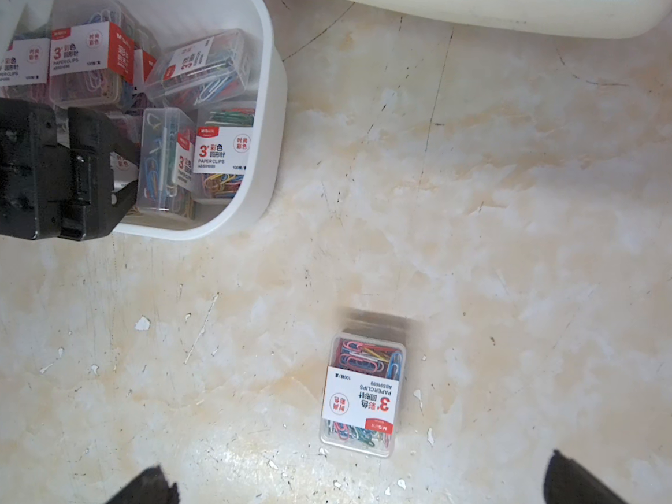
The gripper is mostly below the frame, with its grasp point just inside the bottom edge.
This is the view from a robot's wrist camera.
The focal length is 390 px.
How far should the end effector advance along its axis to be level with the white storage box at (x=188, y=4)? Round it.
Approx. 26 centimeters.

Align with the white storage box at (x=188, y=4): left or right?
Left, that's it.

